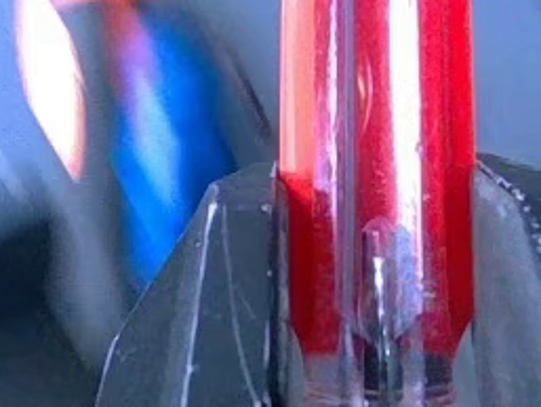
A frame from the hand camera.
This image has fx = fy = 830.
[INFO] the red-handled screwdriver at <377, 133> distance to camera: 97 millimeters
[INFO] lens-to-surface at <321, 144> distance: 99 millimeters
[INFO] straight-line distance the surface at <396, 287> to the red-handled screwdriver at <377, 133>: 18 millimeters
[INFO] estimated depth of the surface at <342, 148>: 97 millimeters
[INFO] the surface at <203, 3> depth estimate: 193 millimeters
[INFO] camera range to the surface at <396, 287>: 94 millimeters
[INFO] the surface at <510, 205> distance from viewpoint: 86 millimeters
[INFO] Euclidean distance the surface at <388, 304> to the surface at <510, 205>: 18 millimeters
